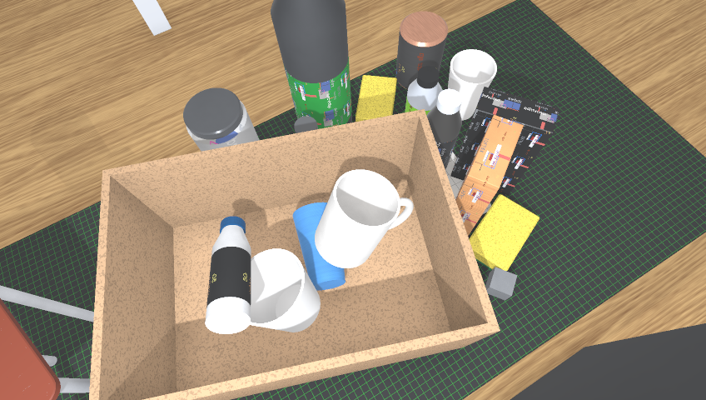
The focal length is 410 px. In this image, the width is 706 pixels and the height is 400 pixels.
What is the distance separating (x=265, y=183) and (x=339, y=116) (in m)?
0.15

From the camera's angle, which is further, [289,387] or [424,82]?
[424,82]

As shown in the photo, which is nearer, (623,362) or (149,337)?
(149,337)

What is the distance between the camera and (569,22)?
1838 mm

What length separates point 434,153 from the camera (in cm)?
46.6

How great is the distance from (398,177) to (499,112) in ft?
0.61

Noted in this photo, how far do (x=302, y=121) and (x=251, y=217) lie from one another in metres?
0.18

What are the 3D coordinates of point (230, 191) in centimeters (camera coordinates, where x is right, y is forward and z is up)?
(-16.6, 55.6, 1.2)

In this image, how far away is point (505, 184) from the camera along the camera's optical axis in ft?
1.98

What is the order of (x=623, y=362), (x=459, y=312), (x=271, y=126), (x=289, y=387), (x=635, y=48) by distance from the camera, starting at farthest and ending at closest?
1. (x=635, y=48)
2. (x=623, y=362)
3. (x=271, y=126)
4. (x=289, y=387)
5. (x=459, y=312)

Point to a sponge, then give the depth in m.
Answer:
(502, 233), 0.573 m

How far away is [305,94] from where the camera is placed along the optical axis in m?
0.56

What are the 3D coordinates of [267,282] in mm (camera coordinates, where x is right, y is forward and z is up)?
(-107, 515, -104)

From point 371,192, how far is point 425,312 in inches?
7.25

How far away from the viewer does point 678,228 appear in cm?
59.8

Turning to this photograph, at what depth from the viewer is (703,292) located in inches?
52.41

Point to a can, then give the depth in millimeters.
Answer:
(420,45), 619 millimeters

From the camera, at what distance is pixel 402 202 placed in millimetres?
488

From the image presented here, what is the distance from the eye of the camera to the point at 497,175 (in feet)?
1.47

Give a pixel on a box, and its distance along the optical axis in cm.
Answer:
(487, 169), 45.2 cm

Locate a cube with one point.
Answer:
[500, 283]
